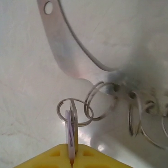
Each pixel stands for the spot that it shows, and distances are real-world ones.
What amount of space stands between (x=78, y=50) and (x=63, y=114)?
45mm

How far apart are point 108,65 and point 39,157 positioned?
62 mm

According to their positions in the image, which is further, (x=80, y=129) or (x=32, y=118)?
(x=32, y=118)

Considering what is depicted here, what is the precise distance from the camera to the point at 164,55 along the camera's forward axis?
0.09 m

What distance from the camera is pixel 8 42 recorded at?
0.15 m

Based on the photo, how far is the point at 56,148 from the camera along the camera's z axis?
8.5cm

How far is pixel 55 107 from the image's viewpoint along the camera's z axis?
0.13 meters

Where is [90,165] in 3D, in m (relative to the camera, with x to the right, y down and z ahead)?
(0.002, 0.033, 0.071)

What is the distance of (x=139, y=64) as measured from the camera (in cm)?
9.7

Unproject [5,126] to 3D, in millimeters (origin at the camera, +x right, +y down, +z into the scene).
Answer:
(-72, 39, 158)

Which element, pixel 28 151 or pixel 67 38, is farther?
pixel 28 151

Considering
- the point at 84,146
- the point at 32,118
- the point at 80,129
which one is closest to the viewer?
the point at 84,146

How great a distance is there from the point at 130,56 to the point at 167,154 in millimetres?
53

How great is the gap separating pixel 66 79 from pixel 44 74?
0.02 m

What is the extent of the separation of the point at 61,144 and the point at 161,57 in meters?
0.07

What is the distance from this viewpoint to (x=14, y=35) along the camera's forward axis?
5.75 inches

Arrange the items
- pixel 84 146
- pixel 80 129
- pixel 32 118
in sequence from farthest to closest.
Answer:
1. pixel 32 118
2. pixel 80 129
3. pixel 84 146

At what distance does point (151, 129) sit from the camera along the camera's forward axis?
9.6 centimetres

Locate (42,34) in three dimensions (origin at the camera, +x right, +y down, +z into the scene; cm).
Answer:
(-3.0, -3.6, 13.0)

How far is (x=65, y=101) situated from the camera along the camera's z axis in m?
0.12

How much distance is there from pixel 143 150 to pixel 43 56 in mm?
89

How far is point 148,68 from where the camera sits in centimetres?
9.5

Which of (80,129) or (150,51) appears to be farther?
(80,129)
